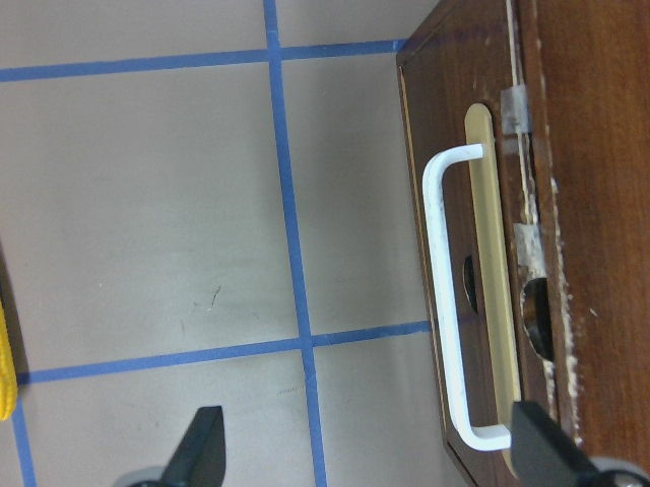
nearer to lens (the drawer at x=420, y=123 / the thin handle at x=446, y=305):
the thin handle
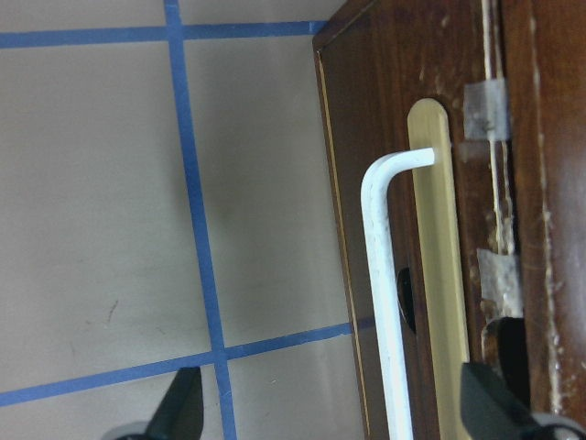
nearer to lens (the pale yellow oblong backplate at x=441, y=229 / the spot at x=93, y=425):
the pale yellow oblong backplate at x=441, y=229
